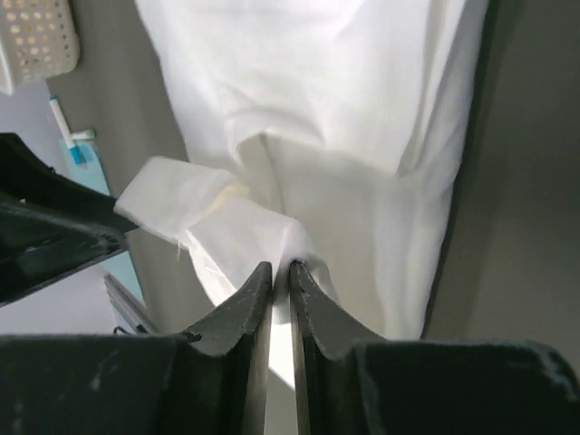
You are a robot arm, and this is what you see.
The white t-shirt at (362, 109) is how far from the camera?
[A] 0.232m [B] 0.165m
B
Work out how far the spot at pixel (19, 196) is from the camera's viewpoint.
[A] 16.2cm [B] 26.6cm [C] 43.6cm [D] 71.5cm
B
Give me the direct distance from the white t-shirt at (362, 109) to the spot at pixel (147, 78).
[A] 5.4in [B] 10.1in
B
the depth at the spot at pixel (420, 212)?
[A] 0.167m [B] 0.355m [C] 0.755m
A
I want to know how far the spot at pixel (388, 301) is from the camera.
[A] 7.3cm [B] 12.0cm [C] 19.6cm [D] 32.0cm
C
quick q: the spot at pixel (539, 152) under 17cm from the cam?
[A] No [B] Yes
B
